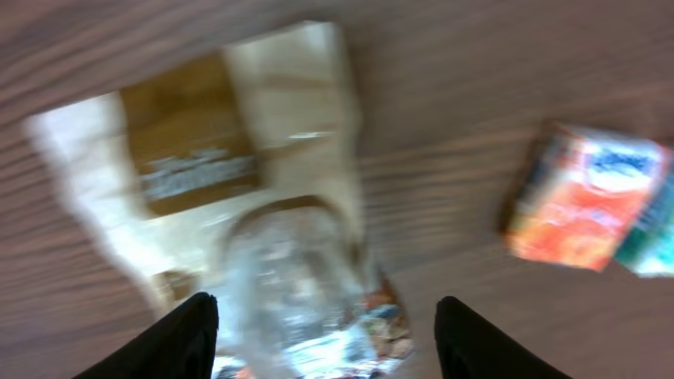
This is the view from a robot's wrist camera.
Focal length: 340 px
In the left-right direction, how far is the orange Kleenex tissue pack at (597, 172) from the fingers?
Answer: 13.0 centimetres right
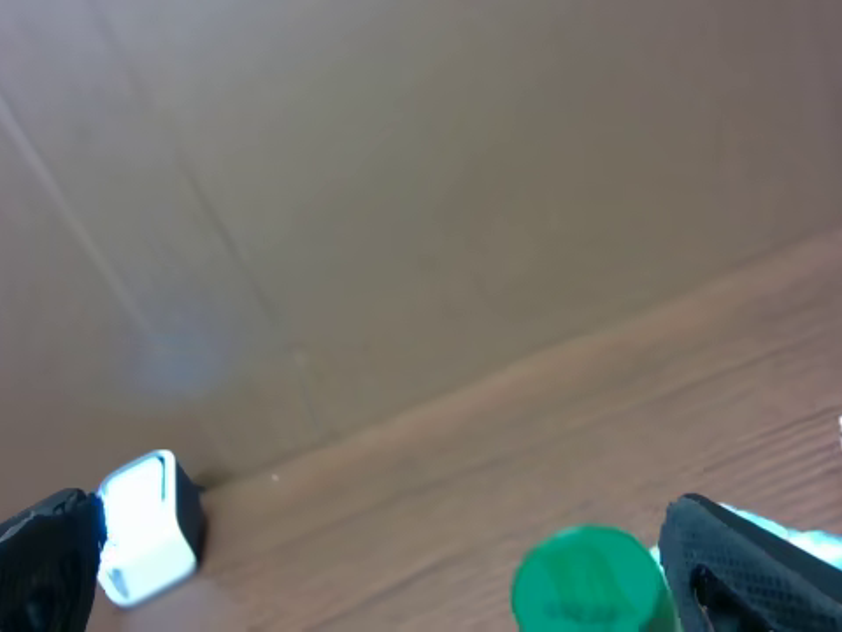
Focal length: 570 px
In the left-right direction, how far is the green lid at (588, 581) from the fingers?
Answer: 8.3 centimetres right
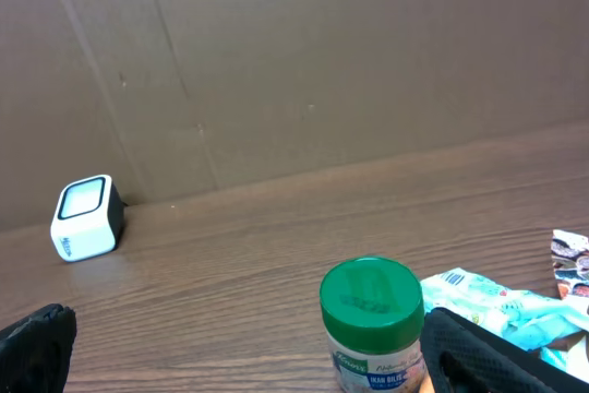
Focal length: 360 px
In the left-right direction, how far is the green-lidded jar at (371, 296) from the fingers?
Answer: 7.3 centimetres right
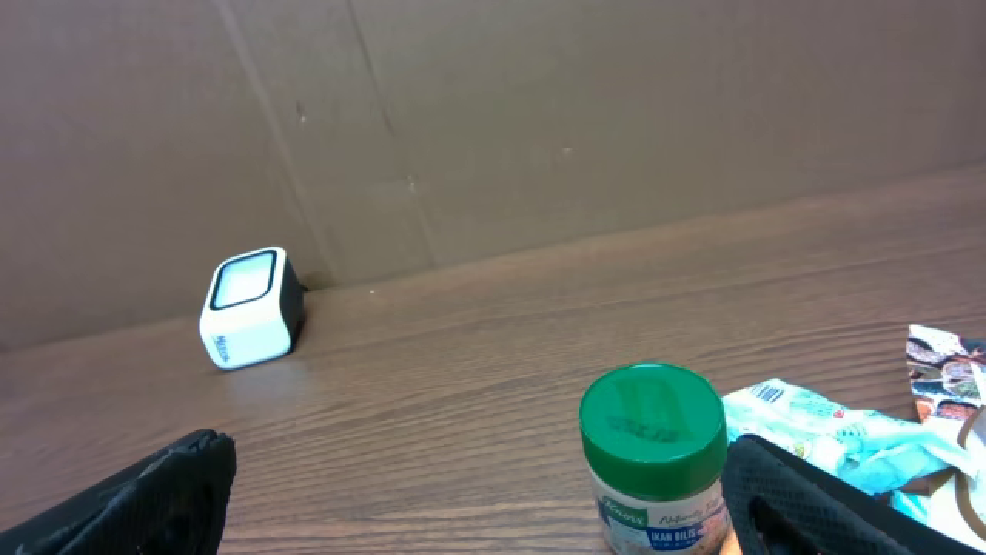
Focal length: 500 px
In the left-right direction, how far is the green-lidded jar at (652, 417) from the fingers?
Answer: 7.4 centimetres right
